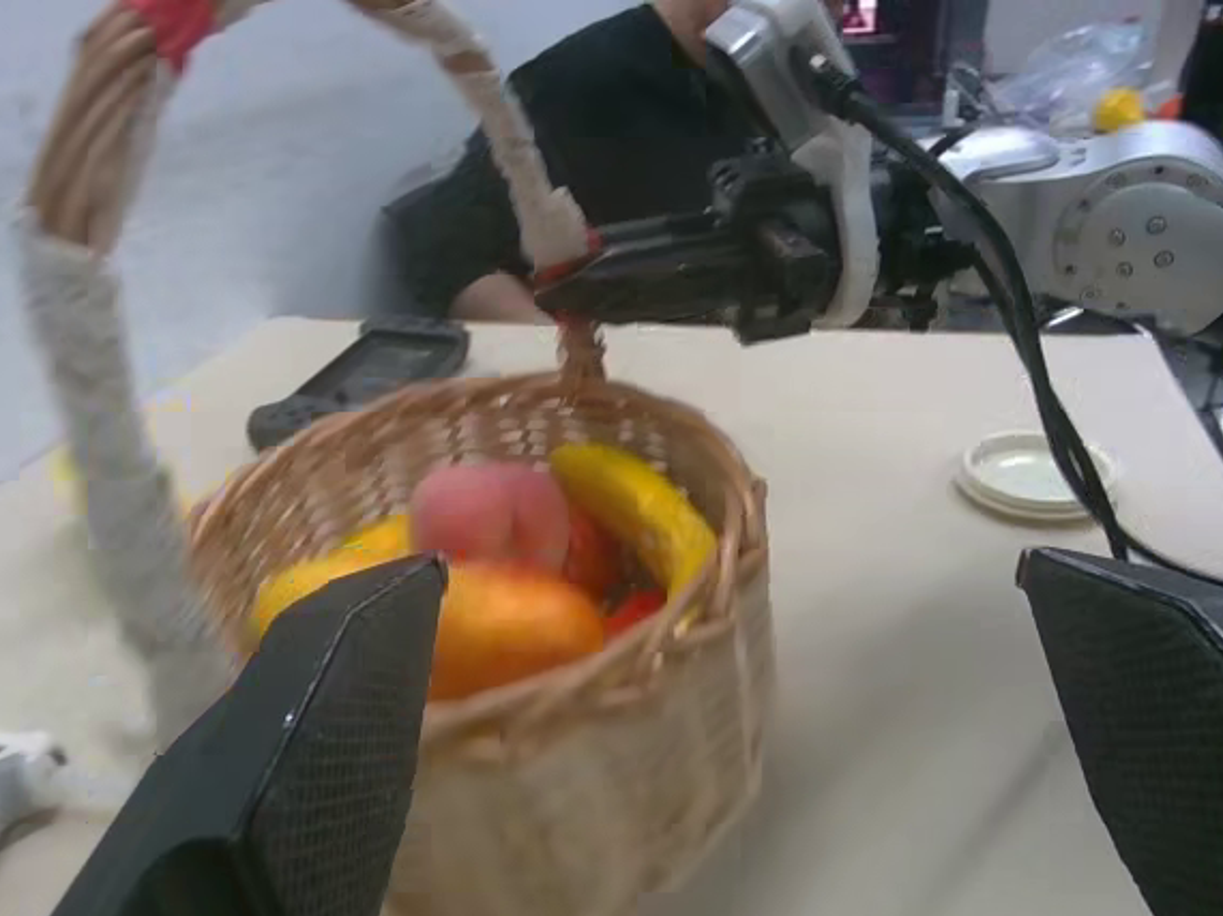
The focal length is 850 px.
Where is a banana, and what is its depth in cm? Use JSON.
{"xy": [627, 511], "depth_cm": 30.1}
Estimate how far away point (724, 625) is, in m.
0.22
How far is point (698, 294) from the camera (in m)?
0.29
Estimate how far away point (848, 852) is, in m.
0.29
